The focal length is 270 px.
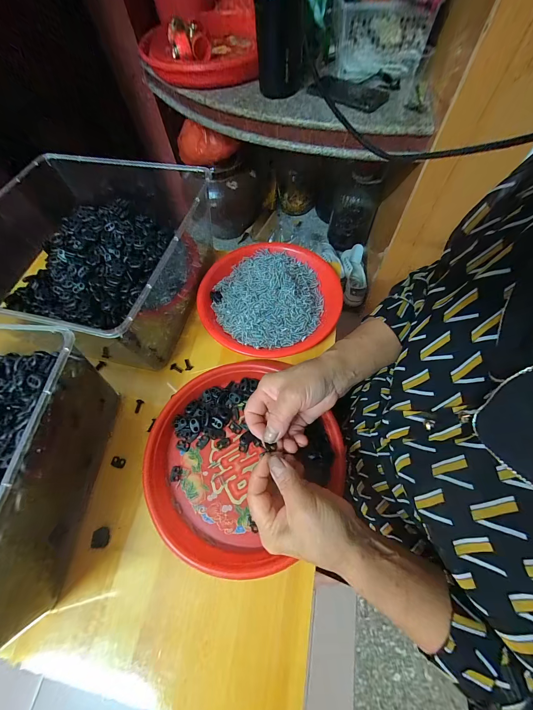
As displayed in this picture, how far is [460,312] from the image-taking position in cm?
22.0

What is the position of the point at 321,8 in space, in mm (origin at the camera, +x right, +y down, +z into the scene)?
(149, -936, 733)

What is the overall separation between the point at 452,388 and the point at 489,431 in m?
0.047

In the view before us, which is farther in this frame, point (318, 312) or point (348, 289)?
point (348, 289)

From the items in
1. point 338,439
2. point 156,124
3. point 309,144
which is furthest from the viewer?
point 156,124

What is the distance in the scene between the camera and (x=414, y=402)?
24.2cm

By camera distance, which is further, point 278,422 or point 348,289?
point 348,289

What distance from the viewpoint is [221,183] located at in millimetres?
966

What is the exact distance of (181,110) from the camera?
725 millimetres

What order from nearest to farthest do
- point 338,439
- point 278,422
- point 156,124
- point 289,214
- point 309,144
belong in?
point 278,422, point 338,439, point 309,144, point 156,124, point 289,214

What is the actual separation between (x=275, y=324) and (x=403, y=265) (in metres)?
0.595

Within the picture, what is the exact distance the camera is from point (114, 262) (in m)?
0.426

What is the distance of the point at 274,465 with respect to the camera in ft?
0.861

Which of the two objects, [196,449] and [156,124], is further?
[156,124]

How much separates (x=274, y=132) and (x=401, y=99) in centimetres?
29.0

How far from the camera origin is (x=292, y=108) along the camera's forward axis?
0.604m

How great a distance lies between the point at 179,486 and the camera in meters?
0.340

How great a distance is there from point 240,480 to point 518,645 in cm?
25.6

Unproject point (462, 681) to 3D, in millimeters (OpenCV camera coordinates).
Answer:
(150, 250, 208)

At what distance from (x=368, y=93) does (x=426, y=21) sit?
0.464ft

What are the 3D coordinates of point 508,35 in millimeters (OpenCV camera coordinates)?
(353, -466, 396)

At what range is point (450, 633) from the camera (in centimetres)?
21.2

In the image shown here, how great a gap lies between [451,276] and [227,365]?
278 mm
